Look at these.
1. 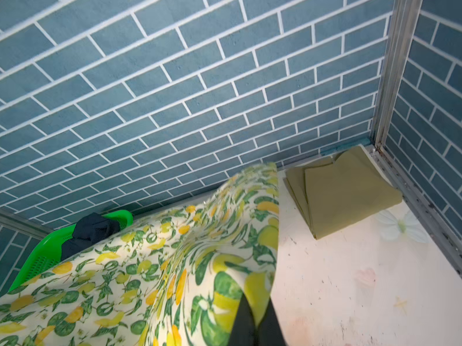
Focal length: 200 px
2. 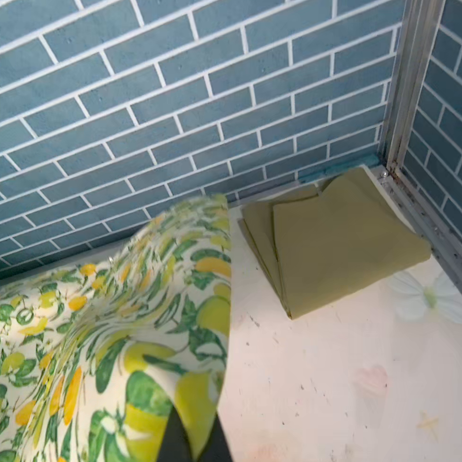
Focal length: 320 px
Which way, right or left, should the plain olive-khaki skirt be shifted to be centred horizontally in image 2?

left

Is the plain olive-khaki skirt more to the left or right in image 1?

right

